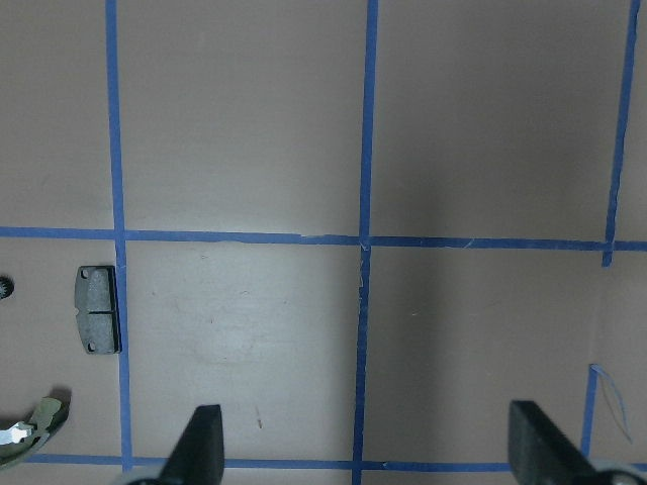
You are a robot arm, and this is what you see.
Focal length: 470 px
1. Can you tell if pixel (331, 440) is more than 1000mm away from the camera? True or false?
false
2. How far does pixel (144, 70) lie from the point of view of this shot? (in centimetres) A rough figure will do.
Roughly 44cm from the viewpoint.
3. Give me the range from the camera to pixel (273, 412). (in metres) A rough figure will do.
Its depth is about 0.49m.
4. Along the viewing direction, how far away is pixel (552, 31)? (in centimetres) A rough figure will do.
It's roughly 44cm from the lens.
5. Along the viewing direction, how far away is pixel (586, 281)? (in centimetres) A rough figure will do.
Maybe 47cm.
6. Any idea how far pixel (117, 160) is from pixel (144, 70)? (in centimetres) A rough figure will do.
About 9cm, straight-line.
